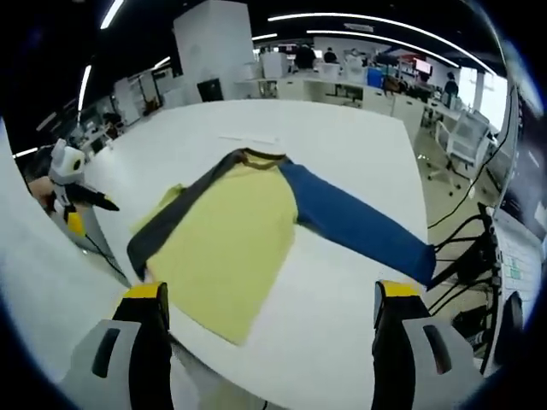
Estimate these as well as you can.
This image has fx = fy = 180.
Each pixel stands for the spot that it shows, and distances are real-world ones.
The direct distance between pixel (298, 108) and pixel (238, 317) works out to 95.1 cm.
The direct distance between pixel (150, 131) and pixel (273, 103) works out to 92.1 cm.
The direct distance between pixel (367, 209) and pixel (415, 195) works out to 17.1 cm.
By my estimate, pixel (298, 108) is 86.2 cm from the camera.
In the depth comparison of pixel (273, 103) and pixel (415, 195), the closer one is pixel (415, 195).
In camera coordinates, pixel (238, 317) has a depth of 22.7 cm.
